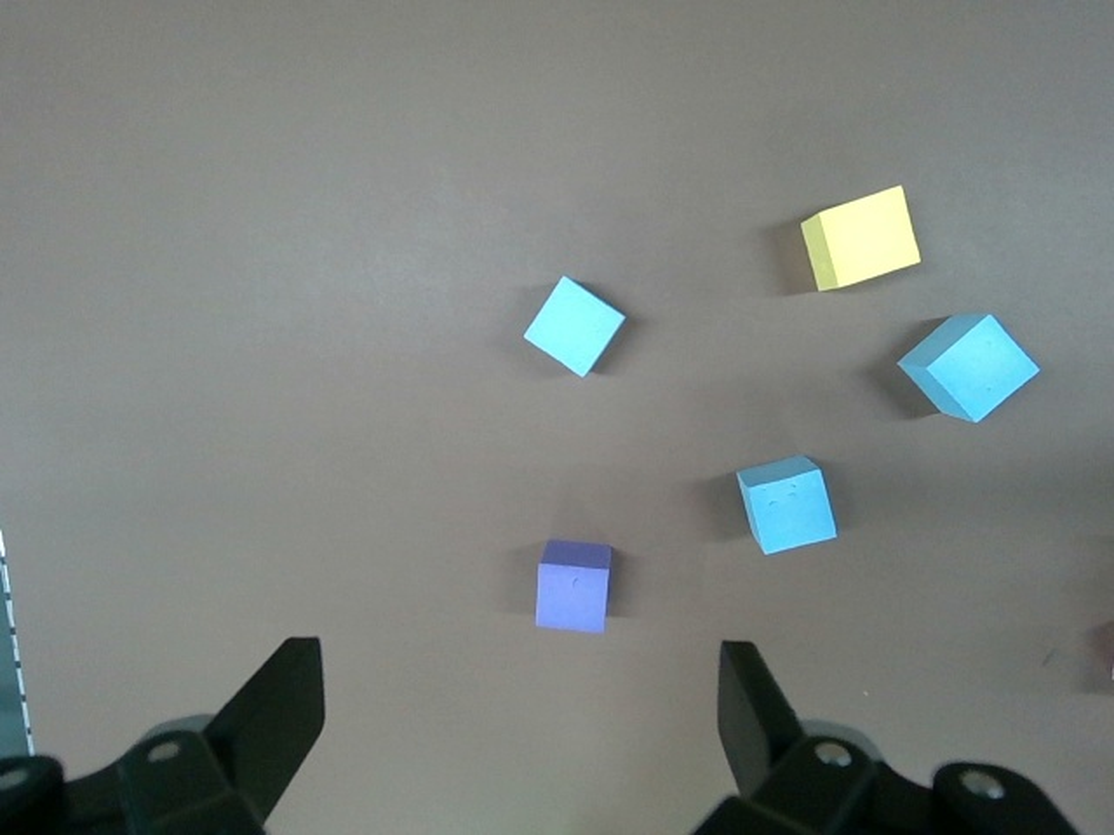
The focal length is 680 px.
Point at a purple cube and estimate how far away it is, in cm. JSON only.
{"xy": [575, 569], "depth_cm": 58.0}
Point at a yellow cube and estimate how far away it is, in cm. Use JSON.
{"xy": [860, 239], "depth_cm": 51.1}
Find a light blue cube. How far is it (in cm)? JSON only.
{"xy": [968, 364], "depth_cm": 51.7}
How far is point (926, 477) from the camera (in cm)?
59.3
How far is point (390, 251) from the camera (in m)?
0.61
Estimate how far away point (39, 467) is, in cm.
68.7
